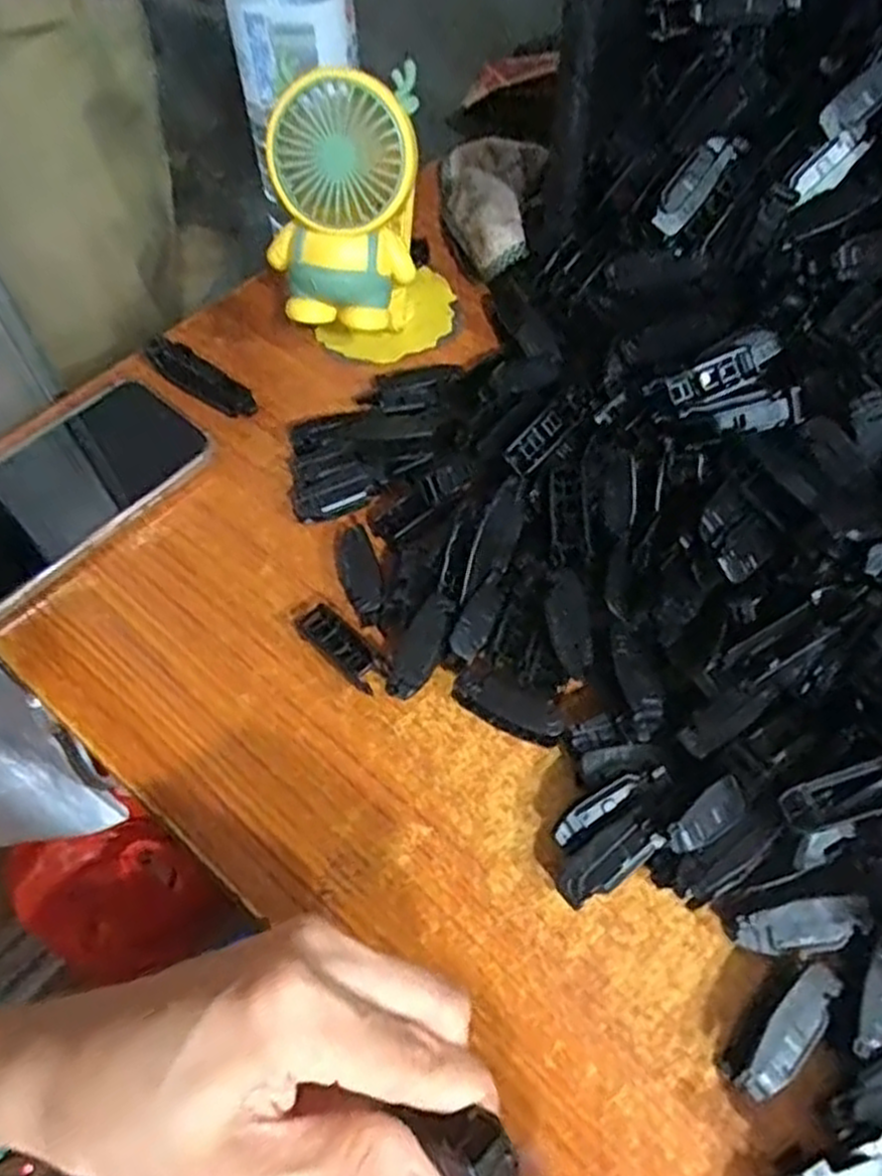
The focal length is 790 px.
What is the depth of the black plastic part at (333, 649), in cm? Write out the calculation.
Endpoints: (295, 618), (373, 692)
True size ≈ 4.8 cm
Size in the image = sqrt((373 - 295)^2 + (692 - 618)^2) = 108 px
Distance from the camera = focal length * true size / size in the image = 790 * 4.8 / 108 = 35.1 cm
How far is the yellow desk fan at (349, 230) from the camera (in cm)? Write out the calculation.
Endpoints: (322, 68), (378, 364)
True size ≈ 15.5 cm
Size in the image = sqrt((378 - 322)^2 + (364 - 68)^2) = 301 px
Distance from the camera = focal length * true size / size in the image = 790 * 15.5 / 301 = 40.7 cm
